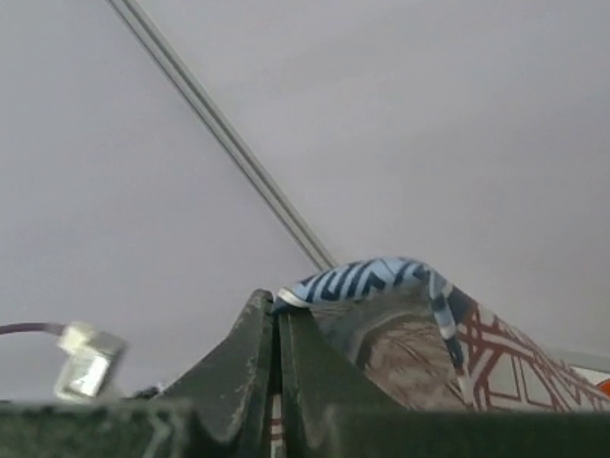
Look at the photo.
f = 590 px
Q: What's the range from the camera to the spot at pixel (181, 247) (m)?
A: 0.995 m
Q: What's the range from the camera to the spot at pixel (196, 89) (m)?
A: 0.981 m
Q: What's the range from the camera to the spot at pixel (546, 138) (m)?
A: 0.632 m
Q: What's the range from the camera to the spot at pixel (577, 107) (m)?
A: 0.581 m
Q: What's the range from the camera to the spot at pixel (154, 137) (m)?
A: 0.958 m
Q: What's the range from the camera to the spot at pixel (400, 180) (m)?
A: 0.839 m
